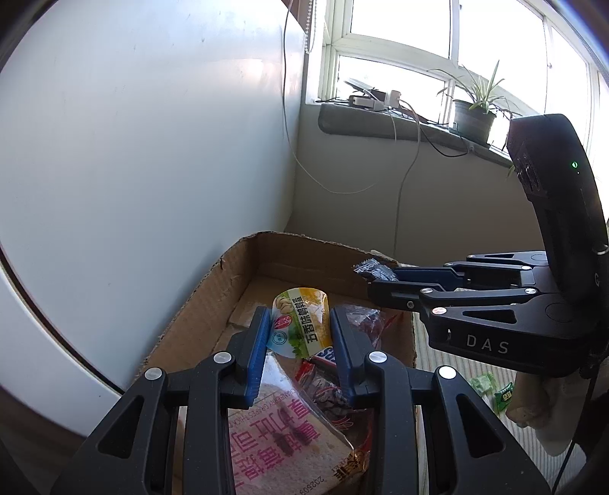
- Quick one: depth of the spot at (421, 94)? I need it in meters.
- 0.95 meters
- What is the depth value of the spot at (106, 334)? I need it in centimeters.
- 9 centimeters
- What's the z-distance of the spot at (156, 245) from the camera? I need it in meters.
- 0.14 meters
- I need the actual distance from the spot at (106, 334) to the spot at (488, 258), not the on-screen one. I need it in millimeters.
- 256 millimeters
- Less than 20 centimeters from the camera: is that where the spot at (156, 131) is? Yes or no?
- Yes
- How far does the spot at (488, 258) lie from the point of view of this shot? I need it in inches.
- 5 inches
